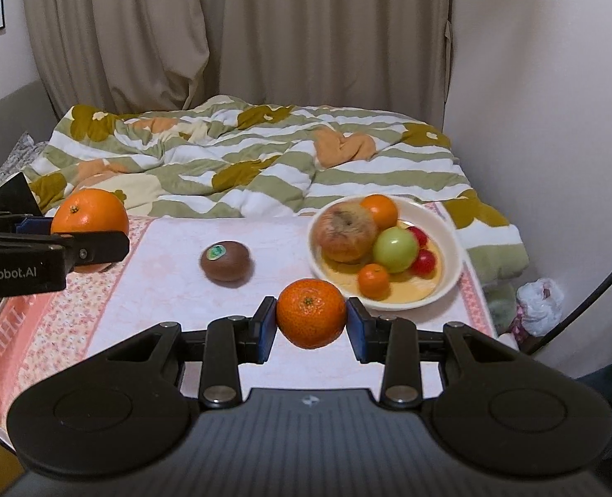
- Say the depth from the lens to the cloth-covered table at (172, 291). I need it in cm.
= 35.9
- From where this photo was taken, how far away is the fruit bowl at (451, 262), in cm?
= 36.2
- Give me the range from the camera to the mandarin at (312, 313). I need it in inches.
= 4.9
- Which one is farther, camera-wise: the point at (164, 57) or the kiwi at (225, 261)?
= point at (164, 57)
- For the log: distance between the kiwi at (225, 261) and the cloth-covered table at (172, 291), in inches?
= 3.3
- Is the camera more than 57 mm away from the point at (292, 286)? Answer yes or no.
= Yes.
